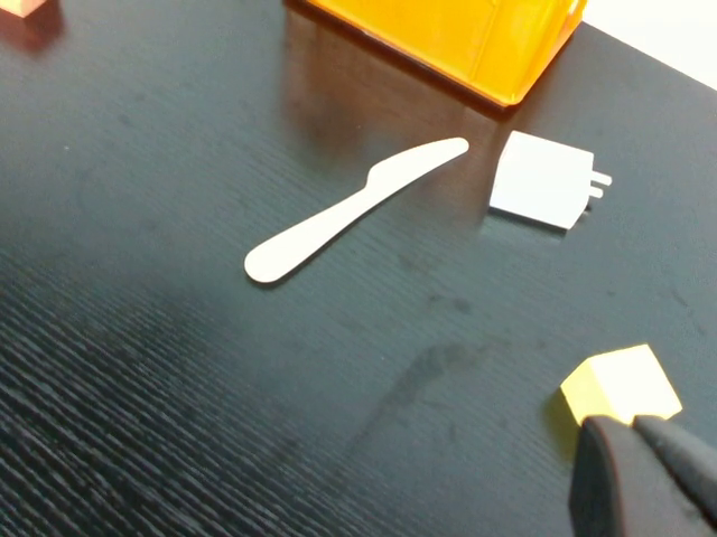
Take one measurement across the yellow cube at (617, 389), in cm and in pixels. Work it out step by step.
Physical span ≈ 5.0 cm
Endpoints: (566, 401), (666, 378)
Apparent span = sqrt((666 - 566)^2 + (401 - 378)^2) = 103 px
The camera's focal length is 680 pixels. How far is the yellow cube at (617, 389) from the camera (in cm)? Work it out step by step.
Depth = focal length * physical span / apparent span = 680 * 5.0 / 103 = 33.0 cm
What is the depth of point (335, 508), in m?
0.312
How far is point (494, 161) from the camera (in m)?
0.443
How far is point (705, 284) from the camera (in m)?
0.414
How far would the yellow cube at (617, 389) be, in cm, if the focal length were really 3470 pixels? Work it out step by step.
Depth = focal length * physical span / apparent span = 3470 * 5.0 / 103 = 168.4 cm
